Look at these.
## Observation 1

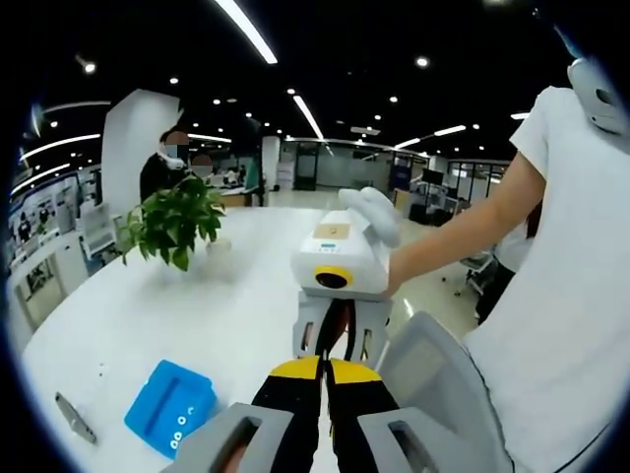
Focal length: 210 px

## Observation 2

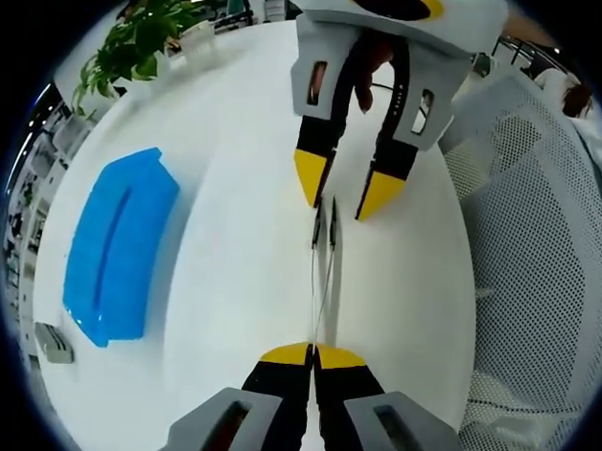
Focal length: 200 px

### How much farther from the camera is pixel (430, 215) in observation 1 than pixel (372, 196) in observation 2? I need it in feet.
14.4 feet.

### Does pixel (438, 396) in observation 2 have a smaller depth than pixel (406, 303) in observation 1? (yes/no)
Yes.

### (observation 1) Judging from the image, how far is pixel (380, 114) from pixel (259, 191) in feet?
Approx. 12.7 feet.

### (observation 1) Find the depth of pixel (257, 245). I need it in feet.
Approx. 2.9 feet.

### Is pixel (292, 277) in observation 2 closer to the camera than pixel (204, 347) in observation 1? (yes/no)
Yes.

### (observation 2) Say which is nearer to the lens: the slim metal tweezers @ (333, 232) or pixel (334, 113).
Pixel (334, 113).

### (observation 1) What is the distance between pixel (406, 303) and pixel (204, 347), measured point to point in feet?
Approx. 5.9 feet.

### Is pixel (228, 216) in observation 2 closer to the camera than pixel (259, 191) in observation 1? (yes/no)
Yes.

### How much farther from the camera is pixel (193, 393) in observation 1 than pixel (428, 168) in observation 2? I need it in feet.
0.3 feet.

